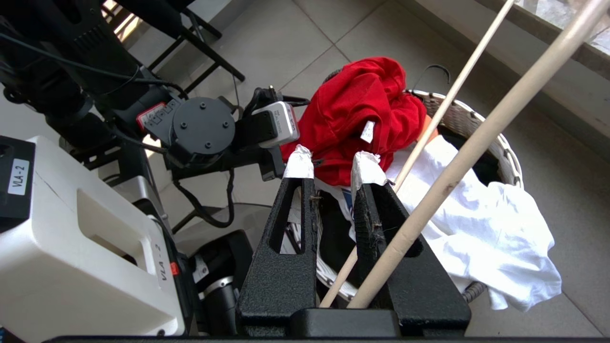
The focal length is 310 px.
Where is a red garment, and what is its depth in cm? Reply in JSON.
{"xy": [360, 96], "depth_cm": 45.2}
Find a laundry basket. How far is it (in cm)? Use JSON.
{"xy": [462, 120], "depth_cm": 48.9}
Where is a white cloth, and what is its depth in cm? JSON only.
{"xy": [486, 234], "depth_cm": 37.7}
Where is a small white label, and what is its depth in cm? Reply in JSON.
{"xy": [17, 182], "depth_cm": 30.9}
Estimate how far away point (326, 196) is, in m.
0.579
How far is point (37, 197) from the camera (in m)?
0.316
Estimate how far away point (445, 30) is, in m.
0.859
